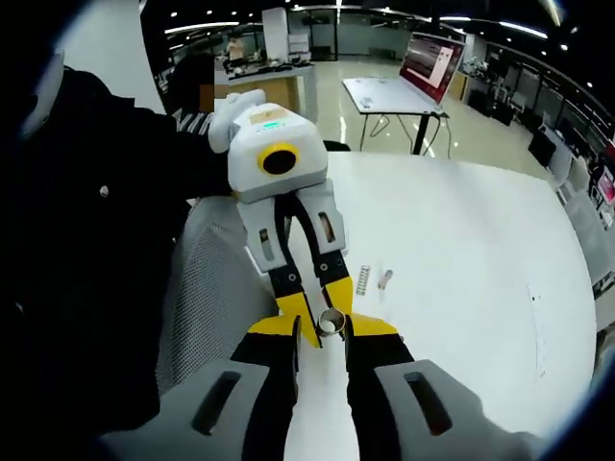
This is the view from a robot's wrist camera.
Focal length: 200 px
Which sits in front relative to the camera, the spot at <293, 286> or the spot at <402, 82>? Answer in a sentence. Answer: Pretty sure it's the spot at <293, 286>.
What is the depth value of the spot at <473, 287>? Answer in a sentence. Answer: Its depth is about 11.9 inches.
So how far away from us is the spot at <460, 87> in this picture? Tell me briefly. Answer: Close to 106.4 inches.
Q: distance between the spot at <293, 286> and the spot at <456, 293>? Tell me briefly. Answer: About 13.1 inches apart.
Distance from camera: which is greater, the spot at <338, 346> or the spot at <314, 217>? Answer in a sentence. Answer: I'd go with the spot at <338, 346>.
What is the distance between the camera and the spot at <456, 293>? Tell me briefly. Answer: Approximately 11.9 inches.
